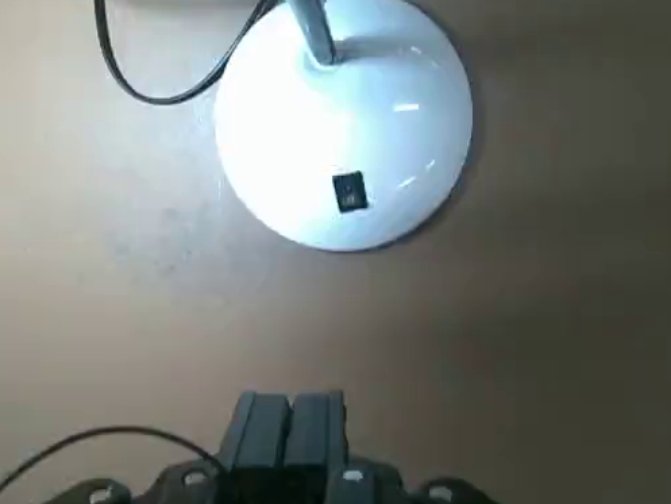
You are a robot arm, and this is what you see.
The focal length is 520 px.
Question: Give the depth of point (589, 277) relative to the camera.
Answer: around 29.2 centimetres

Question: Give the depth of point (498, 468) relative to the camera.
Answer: around 31.2 centimetres

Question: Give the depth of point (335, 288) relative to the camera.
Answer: around 30.5 centimetres

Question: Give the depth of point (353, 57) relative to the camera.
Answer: around 27.5 centimetres

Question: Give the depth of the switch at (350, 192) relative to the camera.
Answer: around 28.0 centimetres

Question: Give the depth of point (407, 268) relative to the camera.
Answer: around 30.0 centimetres

